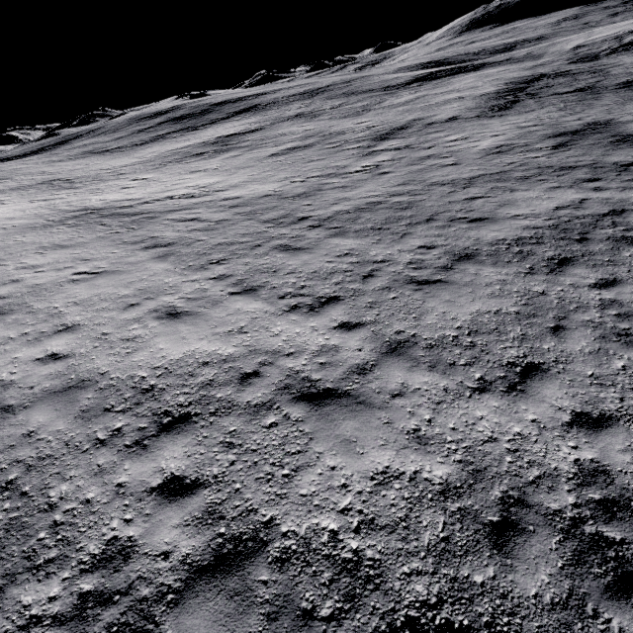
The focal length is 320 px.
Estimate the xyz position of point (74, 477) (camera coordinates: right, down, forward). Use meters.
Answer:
(-3.29, 2.18, 4.30)

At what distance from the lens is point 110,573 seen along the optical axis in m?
3.46

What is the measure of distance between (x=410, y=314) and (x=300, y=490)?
167 inches

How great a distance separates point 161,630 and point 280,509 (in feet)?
4.90

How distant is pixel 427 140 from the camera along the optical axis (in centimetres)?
1956

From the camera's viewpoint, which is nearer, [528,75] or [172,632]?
[172,632]

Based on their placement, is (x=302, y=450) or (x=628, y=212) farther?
(x=628, y=212)

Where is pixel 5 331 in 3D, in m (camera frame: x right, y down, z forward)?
(-6.90, 0.34, 7.02)

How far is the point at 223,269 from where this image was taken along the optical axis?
9.21m

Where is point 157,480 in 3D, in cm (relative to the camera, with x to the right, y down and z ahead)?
(-213, 219, 424)

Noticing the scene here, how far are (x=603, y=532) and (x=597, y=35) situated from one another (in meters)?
63.5

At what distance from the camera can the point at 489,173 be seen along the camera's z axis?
13.4 meters

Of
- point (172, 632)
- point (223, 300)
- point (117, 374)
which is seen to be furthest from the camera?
point (223, 300)

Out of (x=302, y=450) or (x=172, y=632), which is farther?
(x=302, y=450)

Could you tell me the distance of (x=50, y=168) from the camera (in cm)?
4038

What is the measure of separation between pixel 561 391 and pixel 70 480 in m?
7.33

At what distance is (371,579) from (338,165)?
19.0 metres

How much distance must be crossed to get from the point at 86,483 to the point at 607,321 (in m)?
9.12

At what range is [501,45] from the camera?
2911 inches

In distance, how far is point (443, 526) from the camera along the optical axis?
12.0ft

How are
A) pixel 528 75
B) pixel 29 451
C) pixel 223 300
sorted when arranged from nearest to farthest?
1. pixel 29 451
2. pixel 223 300
3. pixel 528 75

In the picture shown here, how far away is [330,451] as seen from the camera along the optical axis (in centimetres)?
447

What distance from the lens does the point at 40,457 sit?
4539 mm
